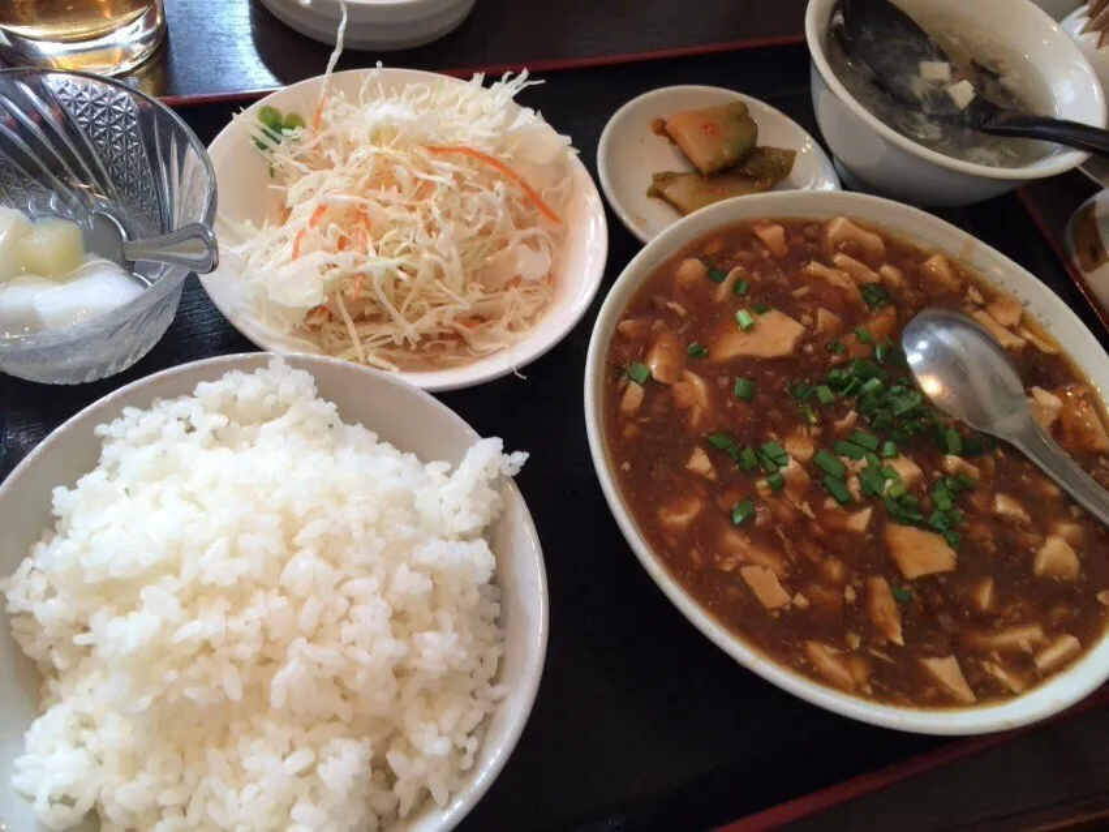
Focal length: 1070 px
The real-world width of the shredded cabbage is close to one hundred forty millimetres.
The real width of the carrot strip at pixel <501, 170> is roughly four millimetres.
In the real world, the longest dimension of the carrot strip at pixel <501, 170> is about sixty-three millimetres.
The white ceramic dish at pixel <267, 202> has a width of one hundred fifty-one millimetres.
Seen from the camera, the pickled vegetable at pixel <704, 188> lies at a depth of four hundred seventy millimetres.
